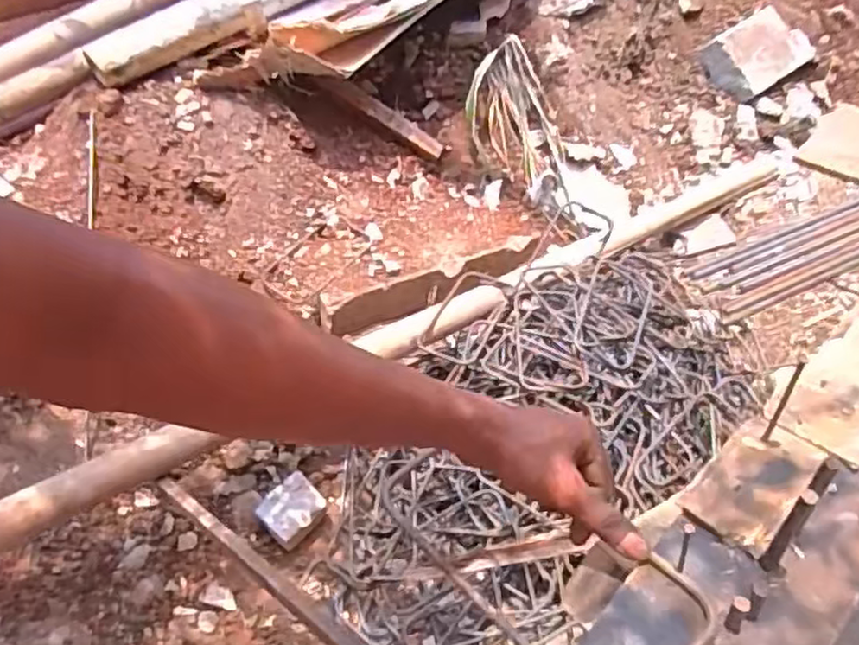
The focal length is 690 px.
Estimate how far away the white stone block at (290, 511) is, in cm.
122.9
